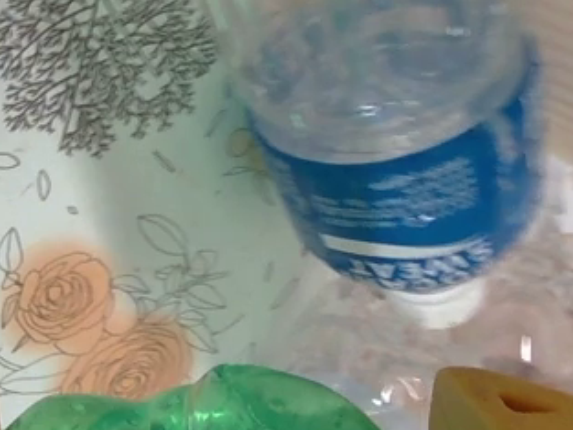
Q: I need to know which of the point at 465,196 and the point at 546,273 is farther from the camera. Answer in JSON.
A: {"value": "point at 546,273"}
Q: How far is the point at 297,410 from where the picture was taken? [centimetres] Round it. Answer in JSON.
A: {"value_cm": 8}
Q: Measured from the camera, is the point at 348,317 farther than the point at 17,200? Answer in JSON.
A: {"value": true}
